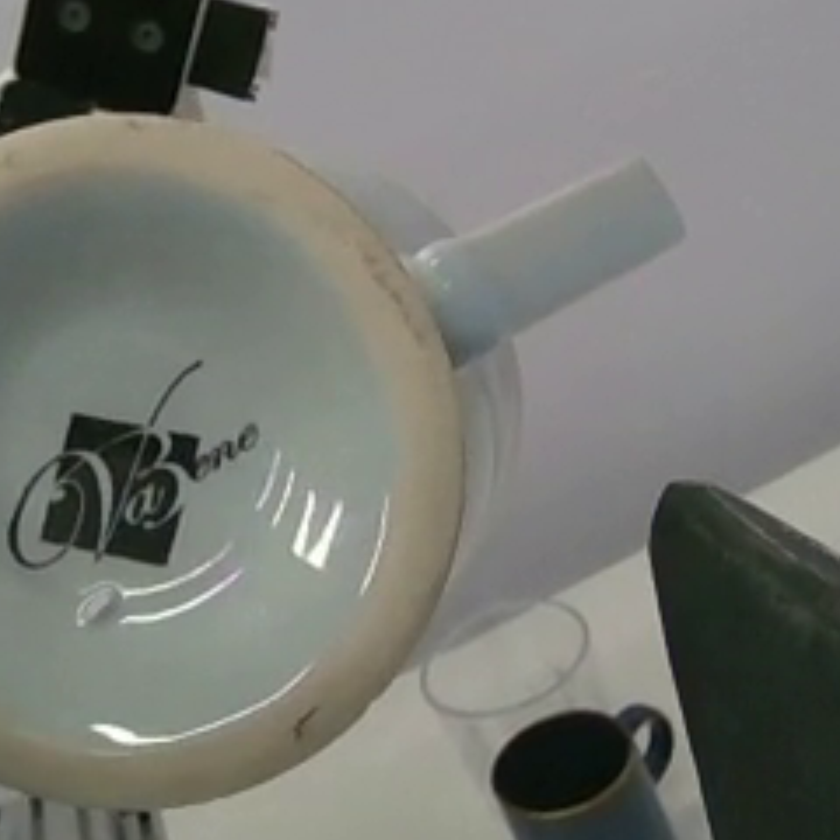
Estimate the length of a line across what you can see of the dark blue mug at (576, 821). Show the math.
Physical size ≈ 6.7 cm
Edges: (510, 824), (667, 819)
Size in pixels = √((667 − 510)² + (824 − 819)²) = 157 px
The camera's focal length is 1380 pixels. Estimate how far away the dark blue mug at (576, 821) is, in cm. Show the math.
Distance from the camera = focal length × physical size / size in pixels = 1380 × 6.7 / 157 = 58.9 cm
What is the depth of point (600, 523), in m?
0.897
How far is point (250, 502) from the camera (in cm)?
13.1
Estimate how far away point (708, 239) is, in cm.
86.2
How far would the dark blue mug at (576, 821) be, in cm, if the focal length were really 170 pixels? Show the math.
Distance from the camera = focal length × physical size / size in pixels = 170 × 6.7 / 157 = 7.3 cm
